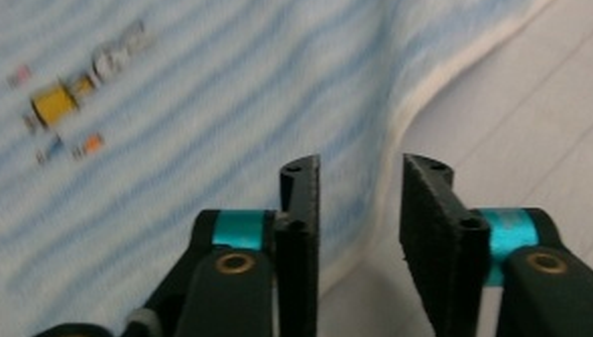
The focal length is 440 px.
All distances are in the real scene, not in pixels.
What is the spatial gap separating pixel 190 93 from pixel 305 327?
0.112 metres

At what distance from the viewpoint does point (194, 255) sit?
76 mm

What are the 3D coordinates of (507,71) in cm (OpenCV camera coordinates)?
(6.7, -3.1, 13.7)

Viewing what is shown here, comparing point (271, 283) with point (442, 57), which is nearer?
point (271, 283)

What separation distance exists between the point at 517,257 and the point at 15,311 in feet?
0.469

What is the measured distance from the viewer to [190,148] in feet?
0.498

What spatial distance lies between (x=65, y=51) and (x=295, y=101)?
11.3 centimetres

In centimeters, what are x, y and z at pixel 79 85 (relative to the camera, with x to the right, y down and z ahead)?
(-8.7, -3.3, 18.1)

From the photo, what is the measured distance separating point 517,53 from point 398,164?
0.183ft

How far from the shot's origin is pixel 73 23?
0.204 meters

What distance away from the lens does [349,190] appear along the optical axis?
127 mm

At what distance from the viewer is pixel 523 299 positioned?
0.192 feet

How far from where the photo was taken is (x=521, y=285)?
5.9 centimetres

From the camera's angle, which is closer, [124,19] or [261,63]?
[261,63]

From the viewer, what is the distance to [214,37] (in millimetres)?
177

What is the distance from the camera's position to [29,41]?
20.5 centimetres

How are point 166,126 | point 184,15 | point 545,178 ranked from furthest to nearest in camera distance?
point 184,15
point 166,126
point 545,178

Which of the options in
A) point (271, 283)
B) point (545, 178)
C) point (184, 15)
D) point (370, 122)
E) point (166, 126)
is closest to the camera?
point (271, 283)

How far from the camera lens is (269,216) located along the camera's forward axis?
0.081 m

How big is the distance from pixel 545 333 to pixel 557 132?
89 mm

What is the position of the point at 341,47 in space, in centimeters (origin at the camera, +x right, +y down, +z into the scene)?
(1.7, -4.4, 15.8)

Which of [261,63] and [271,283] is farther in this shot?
[261,63]

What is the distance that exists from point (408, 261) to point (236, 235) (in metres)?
0.043
